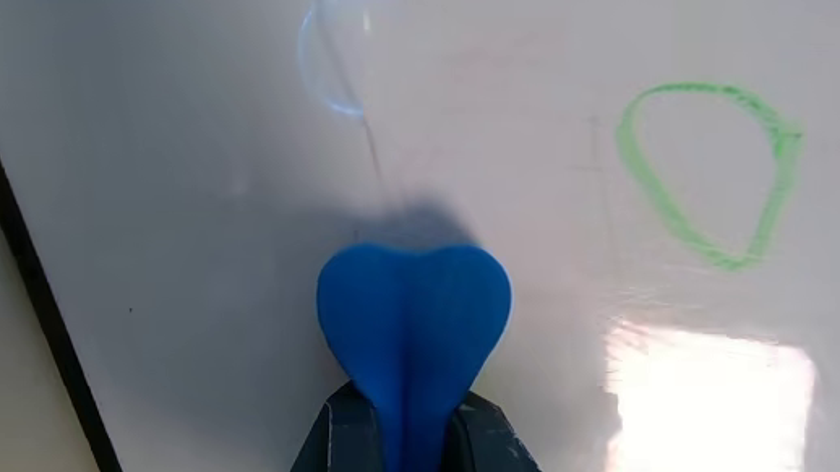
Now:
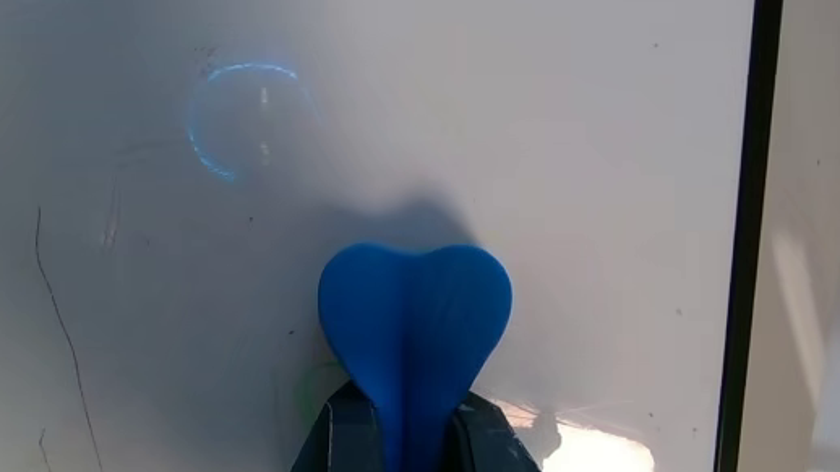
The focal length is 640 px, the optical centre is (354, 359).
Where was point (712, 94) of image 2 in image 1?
out of view
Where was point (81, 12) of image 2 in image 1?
out of view
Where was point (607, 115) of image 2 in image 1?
out of view
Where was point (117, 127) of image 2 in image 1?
out of view
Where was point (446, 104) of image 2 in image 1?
out of view
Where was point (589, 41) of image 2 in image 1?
out of view
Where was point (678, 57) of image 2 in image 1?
out of view
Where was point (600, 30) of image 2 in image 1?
out of view
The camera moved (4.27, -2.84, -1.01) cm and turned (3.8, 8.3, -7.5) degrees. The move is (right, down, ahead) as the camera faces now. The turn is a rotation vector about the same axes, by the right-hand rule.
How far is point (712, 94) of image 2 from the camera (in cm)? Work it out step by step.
Same point in image 1: out of view, so can't triangulate
Estimated depth ≈ 12.1 cm
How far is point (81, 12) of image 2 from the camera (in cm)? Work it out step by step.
Same point in image 1: out of view, so can't triangulate
Estimated depth ≈ 11.3 cm
